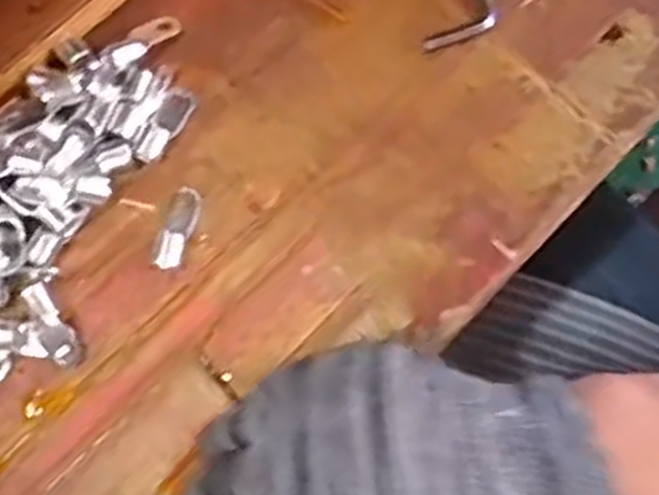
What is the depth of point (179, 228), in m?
0.32
